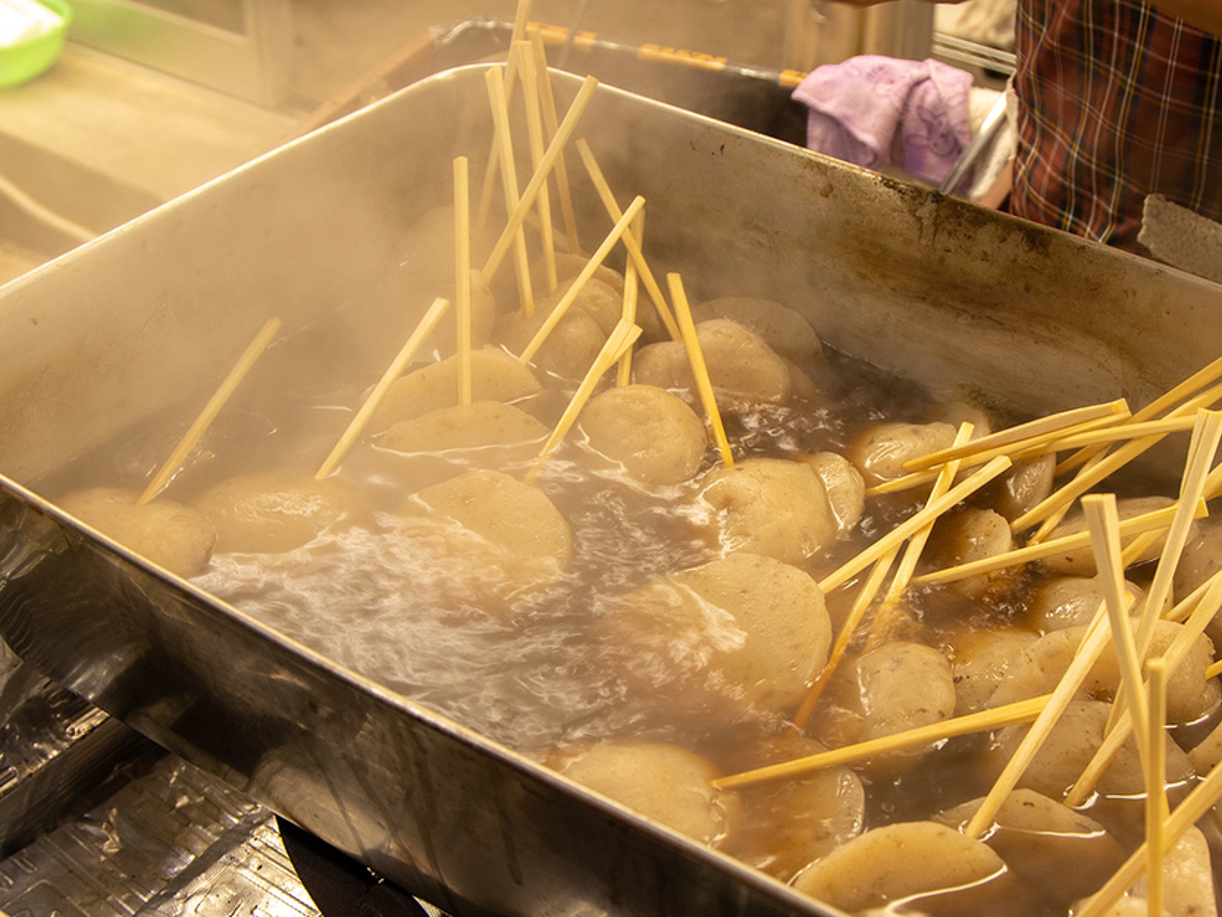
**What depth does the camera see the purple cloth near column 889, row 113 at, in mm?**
1155 mm

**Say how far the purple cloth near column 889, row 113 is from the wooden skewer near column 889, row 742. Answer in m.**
0.619 m

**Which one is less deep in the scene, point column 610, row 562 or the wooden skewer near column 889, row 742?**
The wooden skewer near column 889, row 742

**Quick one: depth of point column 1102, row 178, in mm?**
947 mm

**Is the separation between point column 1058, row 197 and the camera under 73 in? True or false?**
True

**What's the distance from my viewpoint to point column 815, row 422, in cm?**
90.8 cm

